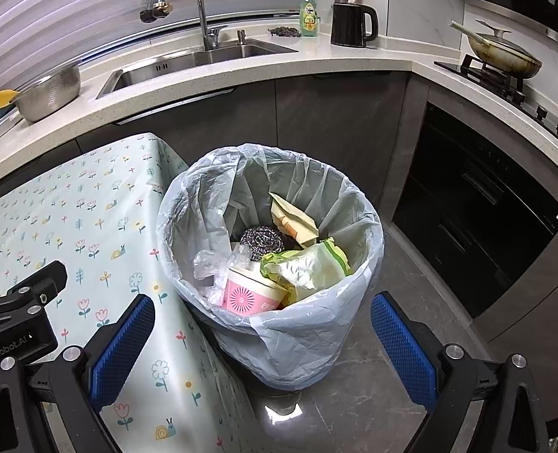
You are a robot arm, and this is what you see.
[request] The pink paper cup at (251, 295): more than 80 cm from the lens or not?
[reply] No
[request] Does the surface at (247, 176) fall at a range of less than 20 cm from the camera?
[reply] No
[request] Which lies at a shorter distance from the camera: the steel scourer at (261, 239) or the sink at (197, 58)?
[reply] steel scourer
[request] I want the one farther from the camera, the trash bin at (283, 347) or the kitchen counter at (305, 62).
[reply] kitchen counter
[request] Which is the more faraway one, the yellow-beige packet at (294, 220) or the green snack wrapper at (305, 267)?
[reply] yellow-beige packet
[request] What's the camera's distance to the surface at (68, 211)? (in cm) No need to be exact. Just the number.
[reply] 31
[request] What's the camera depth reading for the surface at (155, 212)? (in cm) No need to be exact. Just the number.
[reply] 31
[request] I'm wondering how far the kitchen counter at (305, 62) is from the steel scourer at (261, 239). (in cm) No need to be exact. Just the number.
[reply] 46
